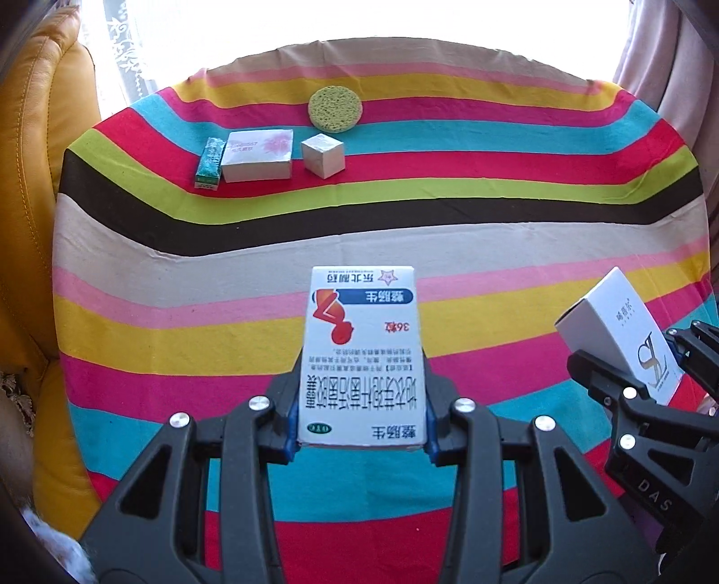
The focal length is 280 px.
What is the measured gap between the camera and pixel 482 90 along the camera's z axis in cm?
35.1

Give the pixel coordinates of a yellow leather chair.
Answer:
[32, 179]

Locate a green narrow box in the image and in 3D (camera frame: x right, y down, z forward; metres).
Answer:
(208, 162), at (-0.203, -0.161, 0.294)

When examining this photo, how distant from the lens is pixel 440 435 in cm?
7.1

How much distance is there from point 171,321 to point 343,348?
0.699ft

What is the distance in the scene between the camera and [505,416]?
164mm

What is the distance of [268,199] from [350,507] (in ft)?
1.042

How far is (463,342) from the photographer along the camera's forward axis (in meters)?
0.201

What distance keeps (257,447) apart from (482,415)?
0.065 metres

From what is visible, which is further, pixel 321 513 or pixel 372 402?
pixel 321 513

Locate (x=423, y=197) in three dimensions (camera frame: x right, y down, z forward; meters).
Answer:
(0.068, -0.102, 0.304)

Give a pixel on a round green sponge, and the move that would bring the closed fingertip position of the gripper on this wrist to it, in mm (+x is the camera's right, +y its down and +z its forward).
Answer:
[336, 107], offset (-42, -303, 223)

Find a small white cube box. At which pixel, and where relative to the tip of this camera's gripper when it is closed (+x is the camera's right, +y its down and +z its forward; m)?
(322, 155), offset (-0.050, -0.192, 0.173)

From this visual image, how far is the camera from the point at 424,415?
0.268 ft

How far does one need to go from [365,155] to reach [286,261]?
7.82 inches

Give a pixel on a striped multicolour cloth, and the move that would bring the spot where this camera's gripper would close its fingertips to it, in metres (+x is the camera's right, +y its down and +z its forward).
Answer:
[494,215], offset (0.149, -0.115, 0.154)

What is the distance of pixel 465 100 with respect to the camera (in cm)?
35.8

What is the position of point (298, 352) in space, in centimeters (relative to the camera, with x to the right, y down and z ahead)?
(-5.0, 5.0, 20.1)

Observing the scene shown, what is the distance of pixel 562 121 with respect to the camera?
1.131 feet

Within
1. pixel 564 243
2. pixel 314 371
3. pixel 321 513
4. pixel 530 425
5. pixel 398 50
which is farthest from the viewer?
pixel 398 50

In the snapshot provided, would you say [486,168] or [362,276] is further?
[486,168]

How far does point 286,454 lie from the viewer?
66 millimetres
